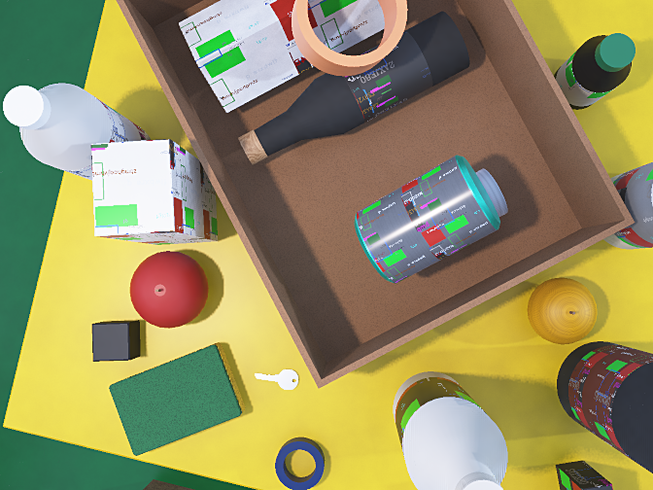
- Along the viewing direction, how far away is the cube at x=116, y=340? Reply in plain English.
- That's 27.8 inches.
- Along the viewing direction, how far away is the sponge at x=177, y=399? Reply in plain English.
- That's 27.9 inches.
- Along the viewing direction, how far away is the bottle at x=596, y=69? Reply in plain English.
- That's 25.1 inches.
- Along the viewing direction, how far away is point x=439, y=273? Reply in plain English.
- That's 28.7 inches.
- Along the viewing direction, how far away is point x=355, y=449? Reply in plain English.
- That's 28.7 inches.
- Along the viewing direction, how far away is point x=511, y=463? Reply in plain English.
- That's 28.4 inches.
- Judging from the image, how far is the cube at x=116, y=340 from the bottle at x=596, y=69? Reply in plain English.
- It's about 20.1 inches.
